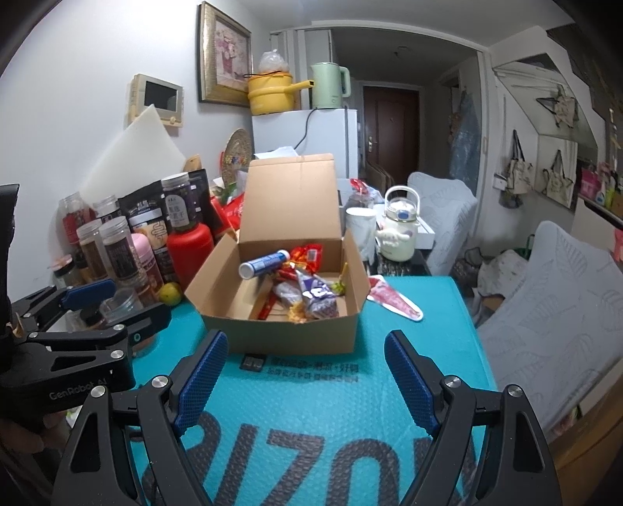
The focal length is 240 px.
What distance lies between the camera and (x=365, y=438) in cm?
23.4

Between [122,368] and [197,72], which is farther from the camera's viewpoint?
[197,72]

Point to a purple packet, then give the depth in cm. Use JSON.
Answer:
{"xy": [317, 298], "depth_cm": 37.9}

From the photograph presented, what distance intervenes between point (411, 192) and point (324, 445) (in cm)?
58.0

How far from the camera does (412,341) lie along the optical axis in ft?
1.200

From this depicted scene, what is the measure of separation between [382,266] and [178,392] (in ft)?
1.913

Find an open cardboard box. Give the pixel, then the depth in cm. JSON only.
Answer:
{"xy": [288, 335], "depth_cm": 33.1}

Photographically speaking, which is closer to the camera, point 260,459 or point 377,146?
point 260,459

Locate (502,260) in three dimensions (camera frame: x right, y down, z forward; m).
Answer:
(1.351, -0.039, 1.244)

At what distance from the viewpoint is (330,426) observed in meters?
0.255

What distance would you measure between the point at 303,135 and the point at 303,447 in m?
1.131

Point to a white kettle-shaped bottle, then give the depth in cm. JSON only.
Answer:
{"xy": [399, 226], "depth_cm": 55.2}

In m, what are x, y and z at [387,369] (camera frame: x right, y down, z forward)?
(0.122, 0.157, 0.326)

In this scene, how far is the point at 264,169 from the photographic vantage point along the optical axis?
0.585m

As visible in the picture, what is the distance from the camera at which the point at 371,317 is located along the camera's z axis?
16.88 inches

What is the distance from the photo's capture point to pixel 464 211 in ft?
1.694

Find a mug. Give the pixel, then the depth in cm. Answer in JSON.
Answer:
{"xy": [360, 230], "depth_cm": 58.0}

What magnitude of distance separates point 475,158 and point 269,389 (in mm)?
2139

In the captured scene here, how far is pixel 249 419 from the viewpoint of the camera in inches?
10.42

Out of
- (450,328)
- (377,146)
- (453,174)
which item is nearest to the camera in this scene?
(450,328)

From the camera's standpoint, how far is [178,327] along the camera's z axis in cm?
41.9

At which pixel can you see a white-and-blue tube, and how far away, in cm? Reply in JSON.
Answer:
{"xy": [263, 264], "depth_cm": 40.8}
